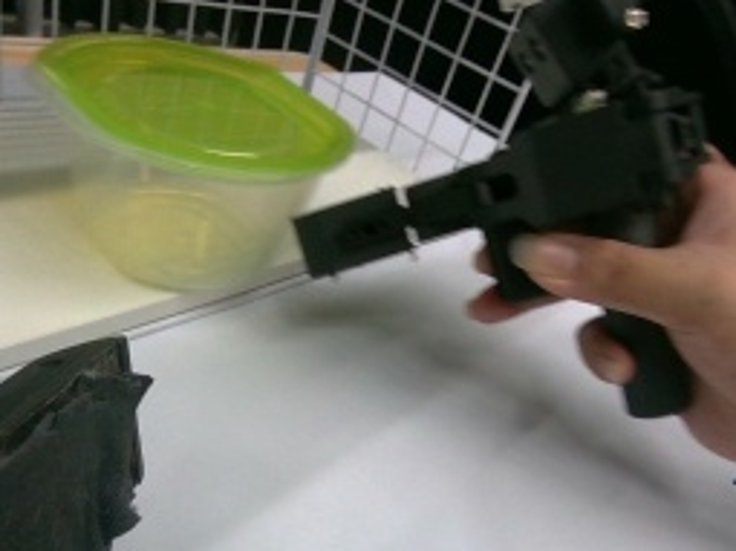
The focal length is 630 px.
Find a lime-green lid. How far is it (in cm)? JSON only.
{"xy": [194, 108], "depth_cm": 23.9}
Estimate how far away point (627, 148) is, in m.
0.186
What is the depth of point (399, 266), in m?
0.336
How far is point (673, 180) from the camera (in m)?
0.188
